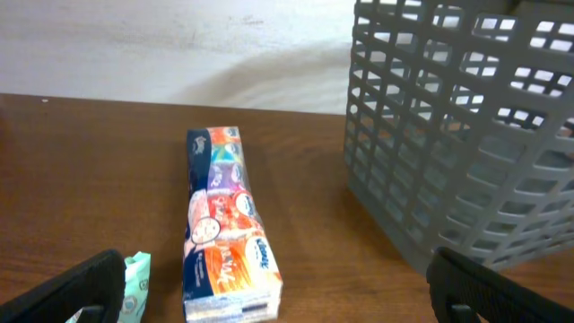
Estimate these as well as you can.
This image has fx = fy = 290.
From the camera's point of view, how much farther is pixel x=53, y=167 than pixel x=424, y=257?
A) 1.2 centimetres
B) 2.6 centimetres
C) 5.6 centimetres
D) 12.0 centimetres
-> D
Relative to the camera, is pixel x=239, y=41 nearer than pixel x=21, y=290?
A) No
B) Yes
-> A
Range to pixel x=312, y=147?
A) 13.3 centimetres
B) 99.7 centimetres
C) 51.0 centimetres
D) 26.1 centimetres
-> C
Tell me how far into the scene pixel x=187, y=228 sits, measured from the camera.
A) 15.9 centimetres
B) 26.5 centimetres
-> B
